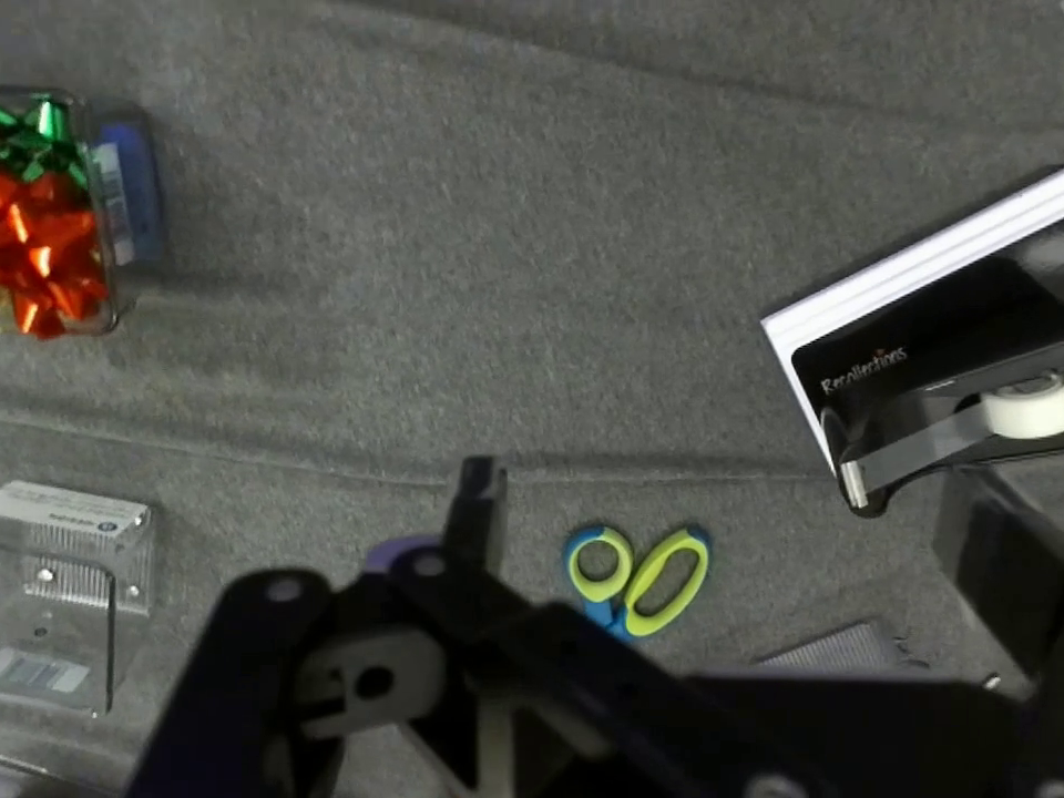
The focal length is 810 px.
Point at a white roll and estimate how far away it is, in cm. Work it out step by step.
Location: (1033, 407)
Endpoints: (1027, 381), (1045, 437)
Apparent size = √((1045 − 1027)² + (437 − 381)²) = 59 px
True size ≈ 2.8 cm
Depth = focal length × true size / apparent size = 810 × 2.8 / 59 = 38.4 cm
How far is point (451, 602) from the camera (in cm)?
10.7
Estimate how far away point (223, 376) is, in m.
0.459
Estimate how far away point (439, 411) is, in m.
0.470
